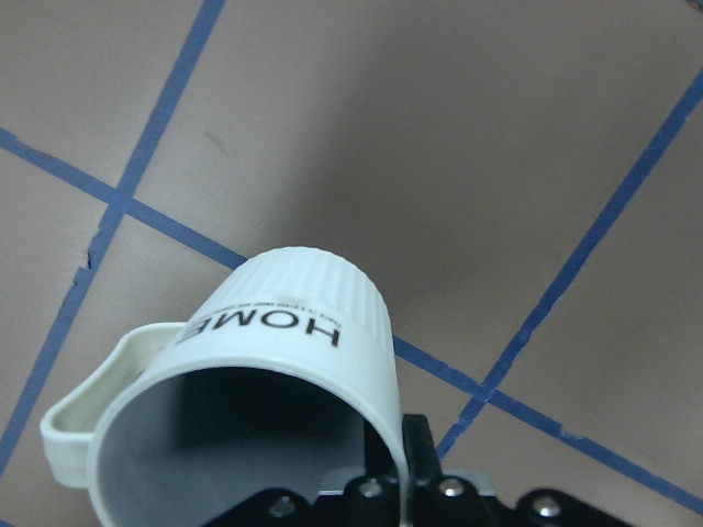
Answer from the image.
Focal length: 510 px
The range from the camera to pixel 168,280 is 12 in.
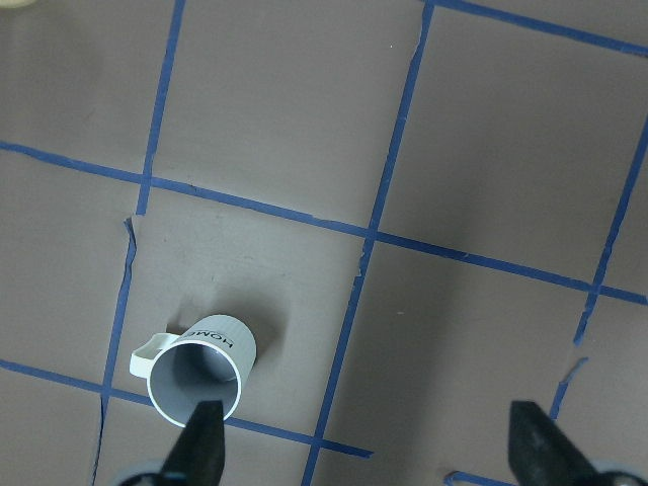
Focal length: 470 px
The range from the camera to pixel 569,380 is 20 in.
